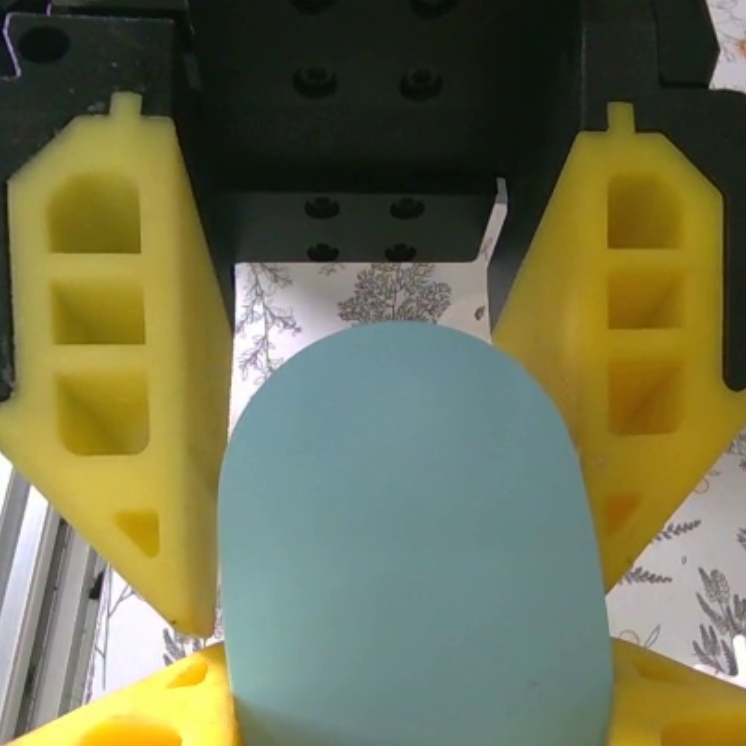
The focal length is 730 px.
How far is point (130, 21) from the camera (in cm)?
8.9
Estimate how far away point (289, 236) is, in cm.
13.8
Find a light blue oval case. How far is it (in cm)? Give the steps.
Position in the image: (419, 645)
Edge pixels: (222, 605), (601, 578)
Span in the image = √((601 - 222)² + (605 - 578)²) = 380 px
Real span ≈ 3.9 cm
Distance = focal length · real span / span in the image = 730 · 3.9 / 380 = 7.5 cm
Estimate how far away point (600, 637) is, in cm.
7.3
